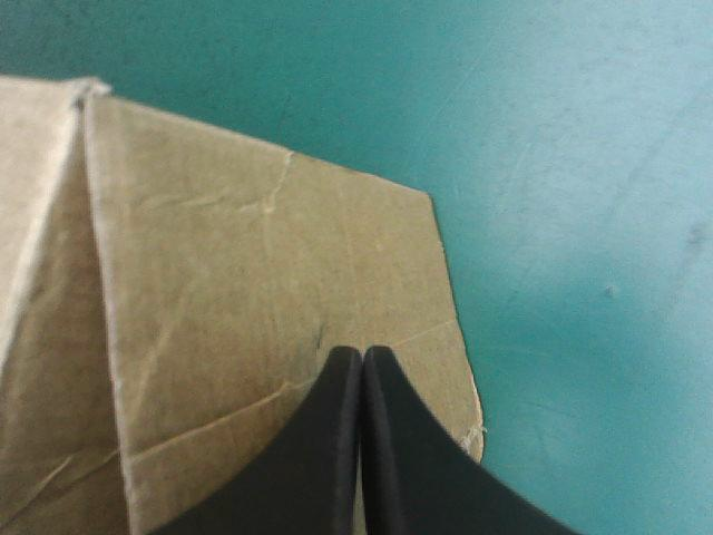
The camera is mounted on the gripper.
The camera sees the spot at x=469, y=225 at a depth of 0.248 m.
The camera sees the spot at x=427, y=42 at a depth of 0.261 m.
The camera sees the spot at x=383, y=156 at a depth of 0.266 m.
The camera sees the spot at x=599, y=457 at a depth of 0.220 m.
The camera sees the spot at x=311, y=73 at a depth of 0.283 m.
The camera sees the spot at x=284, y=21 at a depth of 0.290 m.
